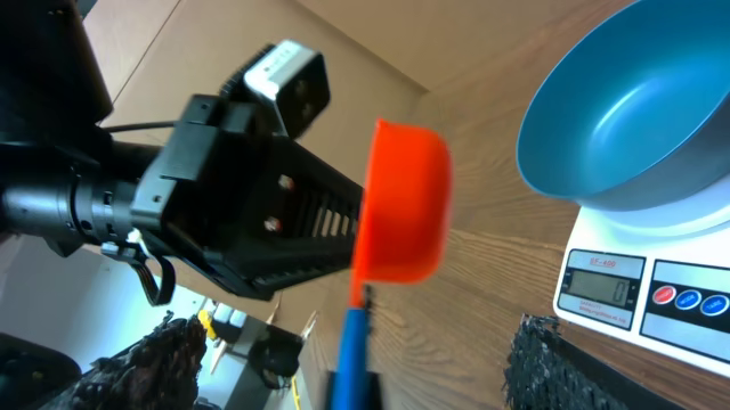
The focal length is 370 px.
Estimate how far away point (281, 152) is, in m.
0.172
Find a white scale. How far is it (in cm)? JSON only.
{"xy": [642, 290], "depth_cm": 26.7}
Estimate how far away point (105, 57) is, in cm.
82.1
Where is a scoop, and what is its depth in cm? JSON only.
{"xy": [406, 198], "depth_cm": 11.7}
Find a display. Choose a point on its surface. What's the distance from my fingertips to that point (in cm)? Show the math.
Where the fingertips would meet: pixel (361, 339), depth ≈ 9.5 cm
Display: pixel (605, 288), depth ≈ 29.3 cm
Forward = object depth - fingertip depth = 29.3 - 9.5 = 19.8 cm
Right of the fingertips ≈ 19.4 cm
Down from the fingertips ≈ 3.3 cm
Distance = √(forward² + right² + down²) = √(19.8² + 19.4² + 3.3²) = 27.9 cm
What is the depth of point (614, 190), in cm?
23.3
